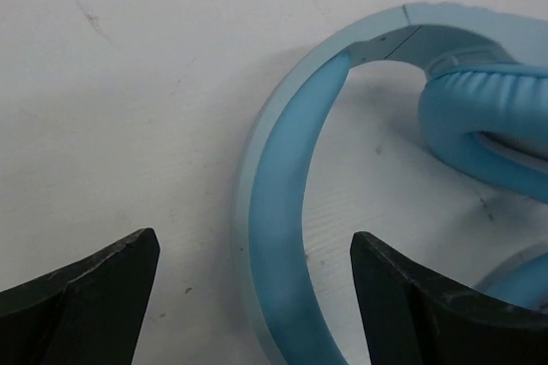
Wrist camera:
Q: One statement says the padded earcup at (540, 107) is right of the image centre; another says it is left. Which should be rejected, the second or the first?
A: the second
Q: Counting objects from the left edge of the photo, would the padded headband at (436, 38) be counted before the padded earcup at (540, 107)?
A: yes
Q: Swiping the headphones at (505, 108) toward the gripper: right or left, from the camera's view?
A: left
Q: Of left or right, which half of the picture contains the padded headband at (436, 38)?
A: right
